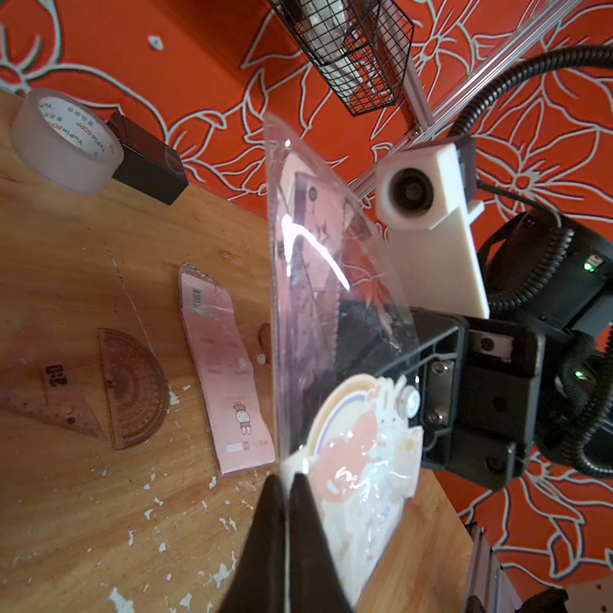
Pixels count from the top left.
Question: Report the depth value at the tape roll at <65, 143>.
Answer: 13 inches

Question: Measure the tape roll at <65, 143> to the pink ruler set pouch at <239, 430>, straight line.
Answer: 13 inches

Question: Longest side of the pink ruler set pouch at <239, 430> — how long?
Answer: 9 inches

